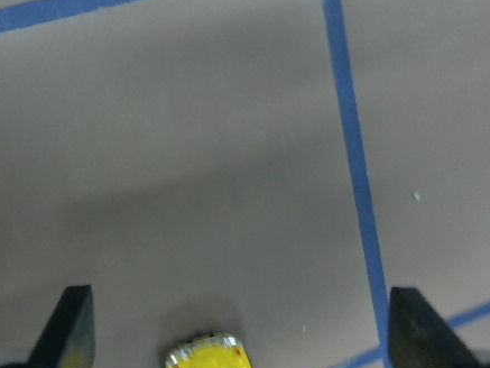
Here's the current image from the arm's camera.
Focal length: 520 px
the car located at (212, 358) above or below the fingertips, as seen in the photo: Below.
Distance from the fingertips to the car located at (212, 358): 0.14 meters.
